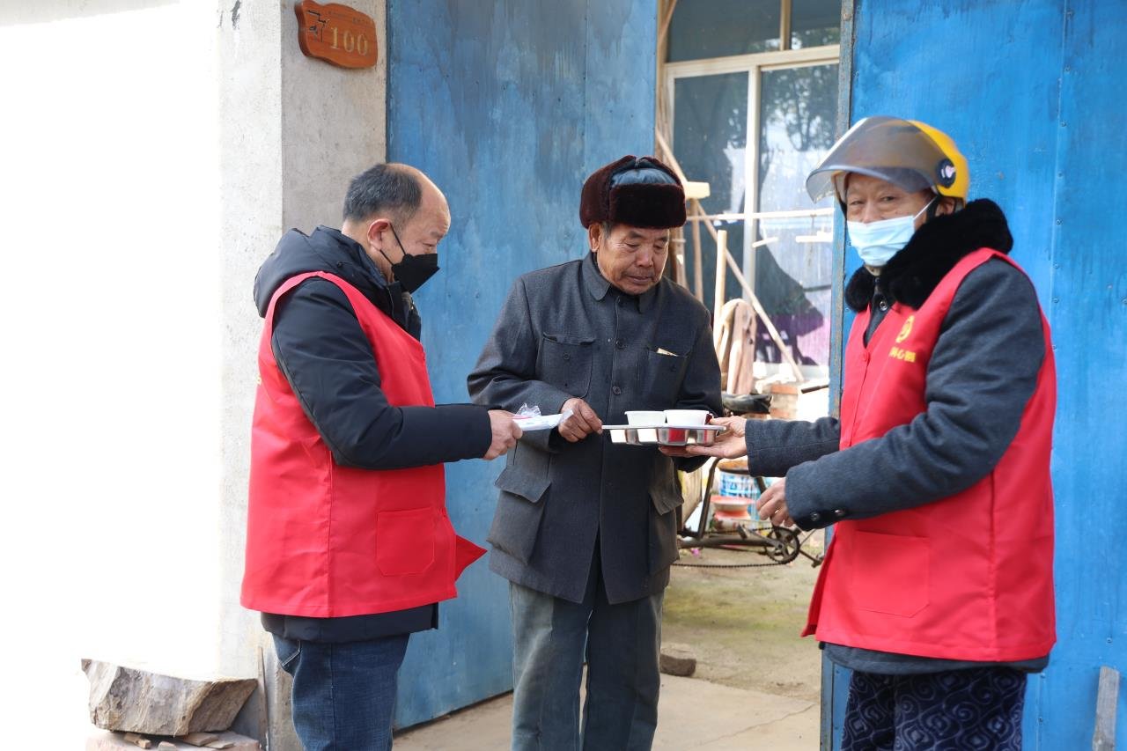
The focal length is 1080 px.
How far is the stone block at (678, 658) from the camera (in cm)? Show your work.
Opposite edges: (659, 660), (697, 660)
Real span: about 18.8 cm
Span in pixels = 697 - 659 = 38 px
Depth = focal length * real span / span in pixels = 1080 * 18.8 / 38 = 534.3 cm
